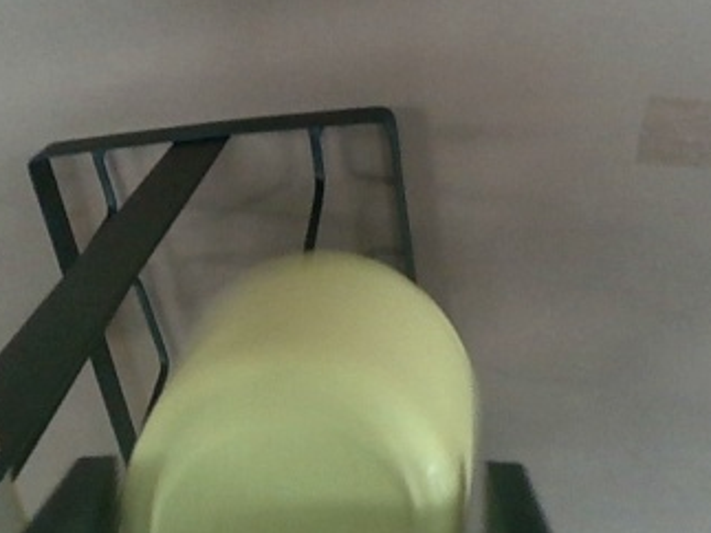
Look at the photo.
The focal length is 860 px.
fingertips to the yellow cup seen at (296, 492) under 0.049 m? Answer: Yes
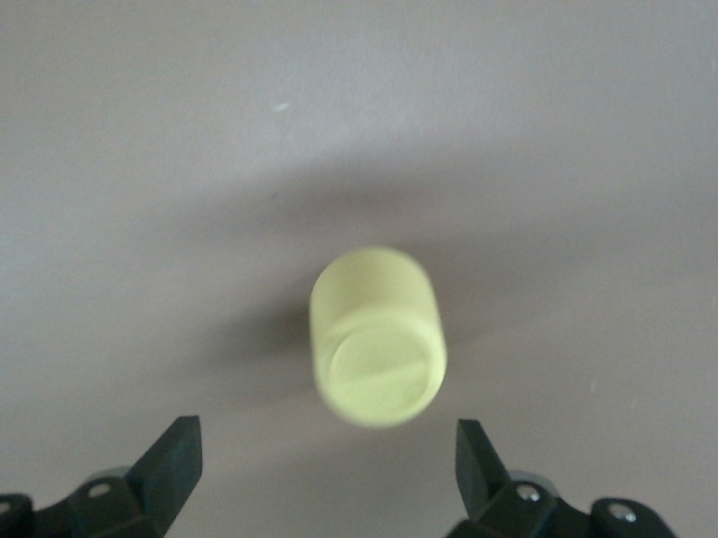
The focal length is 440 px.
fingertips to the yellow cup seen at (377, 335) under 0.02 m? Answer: No
